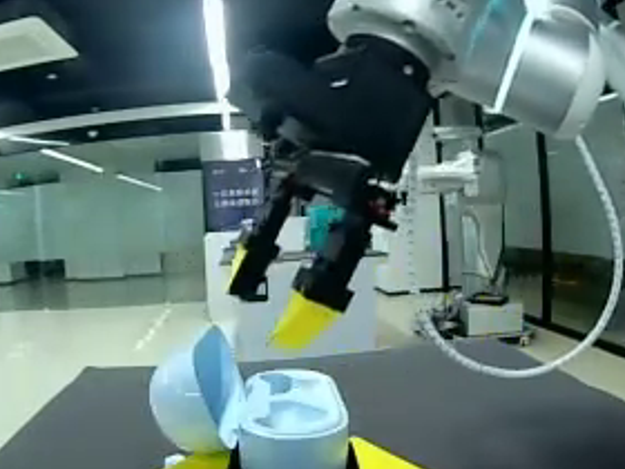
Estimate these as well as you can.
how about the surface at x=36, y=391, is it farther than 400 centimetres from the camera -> Nope.
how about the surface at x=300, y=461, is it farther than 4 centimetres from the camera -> Yep.
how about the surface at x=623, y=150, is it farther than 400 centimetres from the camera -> Nope.
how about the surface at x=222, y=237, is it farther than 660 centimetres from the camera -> Nope.
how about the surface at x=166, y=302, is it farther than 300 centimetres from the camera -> Yep.
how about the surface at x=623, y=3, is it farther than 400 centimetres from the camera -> Nope.
